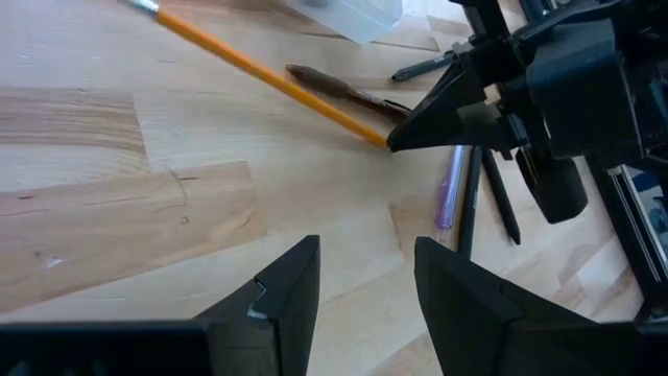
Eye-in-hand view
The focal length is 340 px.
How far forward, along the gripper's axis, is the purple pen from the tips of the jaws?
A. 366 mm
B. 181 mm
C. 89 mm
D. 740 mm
B
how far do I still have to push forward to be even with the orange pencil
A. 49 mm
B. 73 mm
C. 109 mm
C
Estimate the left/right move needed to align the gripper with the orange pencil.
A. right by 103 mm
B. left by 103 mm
B
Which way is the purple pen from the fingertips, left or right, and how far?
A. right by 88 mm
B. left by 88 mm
A
